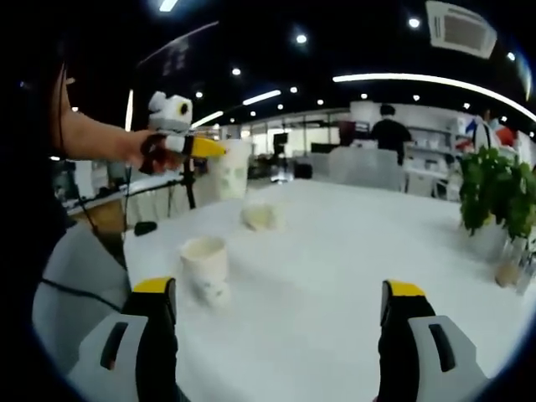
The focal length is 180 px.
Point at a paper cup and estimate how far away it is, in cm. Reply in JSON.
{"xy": [228, 169], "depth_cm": 23.9}
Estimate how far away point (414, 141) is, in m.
3.347
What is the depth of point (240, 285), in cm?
29.5
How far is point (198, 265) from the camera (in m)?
0.214
